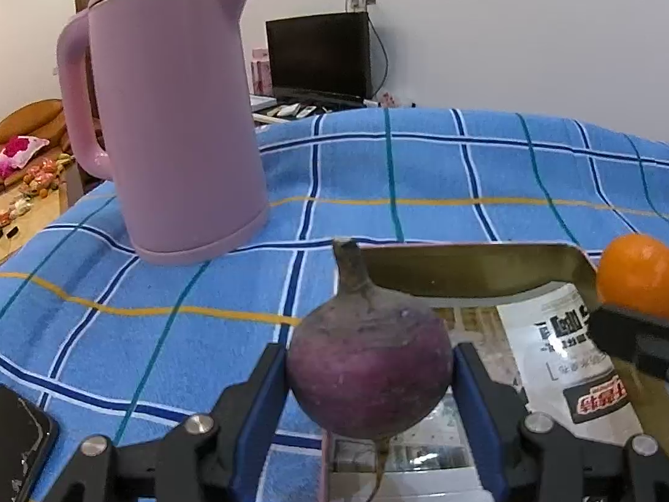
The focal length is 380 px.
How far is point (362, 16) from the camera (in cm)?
147.9
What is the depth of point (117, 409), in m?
0.162
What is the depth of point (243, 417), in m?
0.079
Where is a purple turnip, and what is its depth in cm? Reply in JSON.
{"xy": [368, 364], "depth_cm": 9.4}
